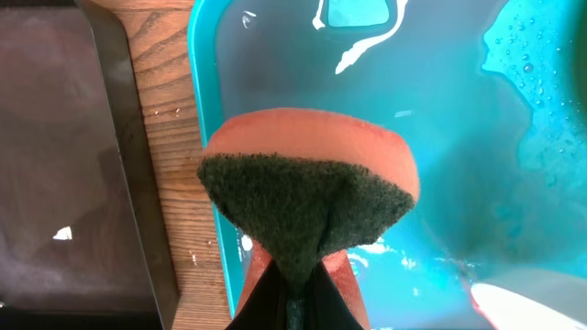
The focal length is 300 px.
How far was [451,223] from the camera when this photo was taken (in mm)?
227

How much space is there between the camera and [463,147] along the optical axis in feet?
0.673

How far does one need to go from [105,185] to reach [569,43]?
329mm

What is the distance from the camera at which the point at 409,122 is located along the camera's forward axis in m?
0.201

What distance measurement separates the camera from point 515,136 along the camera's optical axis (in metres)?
0.201

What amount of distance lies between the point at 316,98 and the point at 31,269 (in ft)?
0.947

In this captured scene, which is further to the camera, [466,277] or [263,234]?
[466,277]

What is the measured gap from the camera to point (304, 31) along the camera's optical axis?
184 mm

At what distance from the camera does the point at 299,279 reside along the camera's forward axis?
7.6cm

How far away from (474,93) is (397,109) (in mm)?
50

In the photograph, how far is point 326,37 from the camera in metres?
0.184

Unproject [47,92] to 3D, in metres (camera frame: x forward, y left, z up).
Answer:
(0.204, 0.170, 0.051)

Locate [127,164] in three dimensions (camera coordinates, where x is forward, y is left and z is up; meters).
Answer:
(0.186, 0.105, 0.001)

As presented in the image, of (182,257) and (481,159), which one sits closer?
(481,159)

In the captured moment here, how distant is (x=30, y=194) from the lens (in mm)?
234

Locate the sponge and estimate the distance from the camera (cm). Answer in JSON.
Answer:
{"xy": [307, 183], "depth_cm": 6.9}

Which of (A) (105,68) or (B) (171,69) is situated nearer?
(A) (105,68)

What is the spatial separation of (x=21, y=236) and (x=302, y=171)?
0.982 feet
